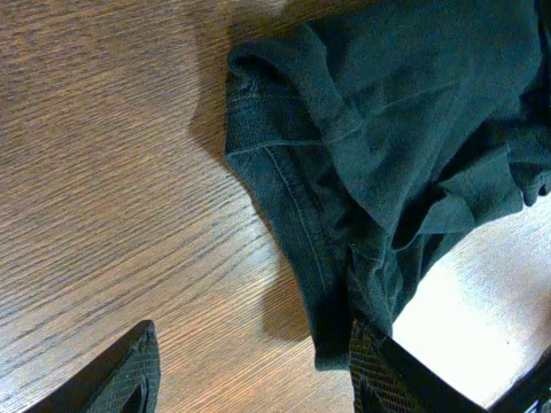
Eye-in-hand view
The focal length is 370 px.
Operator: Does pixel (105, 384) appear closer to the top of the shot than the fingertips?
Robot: no
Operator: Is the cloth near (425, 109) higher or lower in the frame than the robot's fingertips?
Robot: higher
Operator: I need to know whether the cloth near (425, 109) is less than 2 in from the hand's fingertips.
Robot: no
